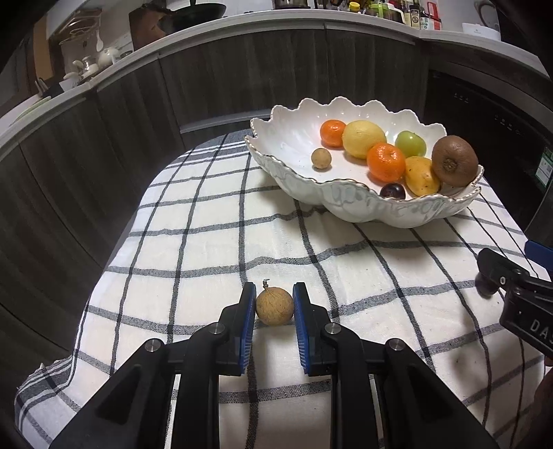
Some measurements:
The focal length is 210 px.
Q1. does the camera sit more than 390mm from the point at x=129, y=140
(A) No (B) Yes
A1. B

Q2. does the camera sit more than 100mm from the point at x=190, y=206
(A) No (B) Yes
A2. B

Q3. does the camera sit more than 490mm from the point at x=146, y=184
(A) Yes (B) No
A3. A

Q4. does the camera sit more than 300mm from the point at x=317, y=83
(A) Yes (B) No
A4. A

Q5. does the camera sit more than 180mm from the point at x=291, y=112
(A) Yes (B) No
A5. A

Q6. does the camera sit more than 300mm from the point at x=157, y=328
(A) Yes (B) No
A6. B

